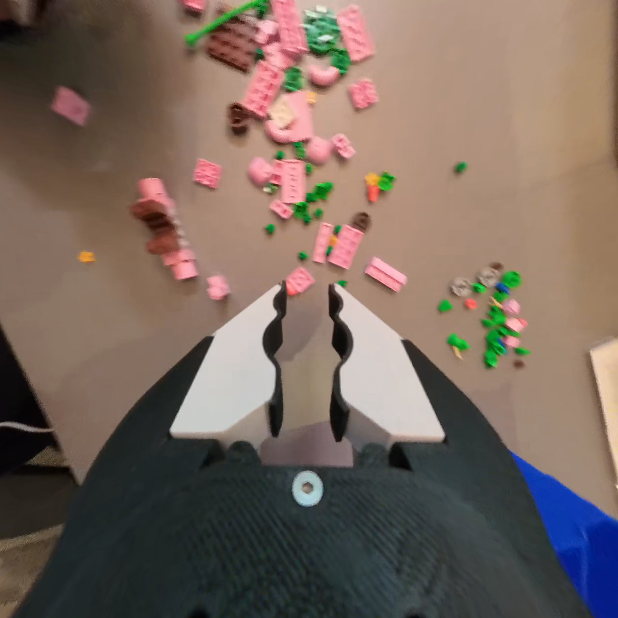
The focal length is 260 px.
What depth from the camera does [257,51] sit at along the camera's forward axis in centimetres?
18.3

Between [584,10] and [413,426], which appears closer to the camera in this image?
[413,426]

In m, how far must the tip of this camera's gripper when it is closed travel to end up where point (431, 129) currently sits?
0.173

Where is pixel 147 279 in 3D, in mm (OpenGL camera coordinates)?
(-132, 24, -212)

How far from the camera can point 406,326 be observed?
23.8 cm

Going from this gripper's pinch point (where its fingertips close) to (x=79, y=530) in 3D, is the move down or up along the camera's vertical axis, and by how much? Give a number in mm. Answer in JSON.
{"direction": "down", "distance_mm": 55}

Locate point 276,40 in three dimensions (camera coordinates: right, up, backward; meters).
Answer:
(-0.023, 0.194, -0.188)

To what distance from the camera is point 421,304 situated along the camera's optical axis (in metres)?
0.235

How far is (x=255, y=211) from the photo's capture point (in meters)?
0.209

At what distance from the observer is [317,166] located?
8.16 inches

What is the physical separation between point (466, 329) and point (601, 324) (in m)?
0.139

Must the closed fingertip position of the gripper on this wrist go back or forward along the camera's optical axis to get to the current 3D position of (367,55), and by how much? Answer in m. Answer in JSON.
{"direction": "forward", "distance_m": 0.041}

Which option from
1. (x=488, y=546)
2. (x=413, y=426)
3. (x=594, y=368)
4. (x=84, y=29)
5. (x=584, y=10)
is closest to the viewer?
(x=488, y=546)

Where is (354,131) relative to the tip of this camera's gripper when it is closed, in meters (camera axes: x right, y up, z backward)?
(0.036, 0.125, -0.052)

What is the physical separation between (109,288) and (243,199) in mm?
131

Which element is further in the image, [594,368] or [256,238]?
[594,368]

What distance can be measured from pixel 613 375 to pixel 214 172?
42.2 centimetres

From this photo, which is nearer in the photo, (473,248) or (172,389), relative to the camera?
(172,389)

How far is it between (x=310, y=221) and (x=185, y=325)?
5.38 inches

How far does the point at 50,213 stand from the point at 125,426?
0.225m

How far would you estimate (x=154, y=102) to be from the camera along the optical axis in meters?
0.190

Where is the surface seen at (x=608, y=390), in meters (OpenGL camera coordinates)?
(0.307, -0.083, -0.266)

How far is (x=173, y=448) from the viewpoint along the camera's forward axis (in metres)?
0.060

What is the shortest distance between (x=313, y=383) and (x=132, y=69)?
0.279 m

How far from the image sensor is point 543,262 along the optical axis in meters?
0.237

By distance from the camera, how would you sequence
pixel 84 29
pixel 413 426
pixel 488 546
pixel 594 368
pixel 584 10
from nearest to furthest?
pixel 488 546 → pixel 413 426 → pixel 84 29 → pixel 584 10 → pixel 594 368

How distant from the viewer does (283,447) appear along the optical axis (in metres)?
0.250
